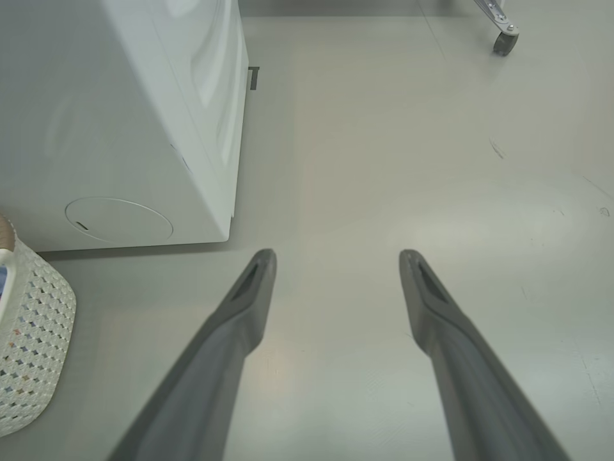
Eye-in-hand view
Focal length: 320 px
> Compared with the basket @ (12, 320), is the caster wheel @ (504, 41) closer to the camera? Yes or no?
no
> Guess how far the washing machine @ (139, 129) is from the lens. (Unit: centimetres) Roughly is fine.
27
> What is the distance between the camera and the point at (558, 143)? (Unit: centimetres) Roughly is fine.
57
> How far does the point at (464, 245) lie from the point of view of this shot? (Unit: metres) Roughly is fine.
0.45
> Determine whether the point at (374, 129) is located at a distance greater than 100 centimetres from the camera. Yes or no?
no
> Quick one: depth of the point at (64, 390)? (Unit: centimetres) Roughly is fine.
36
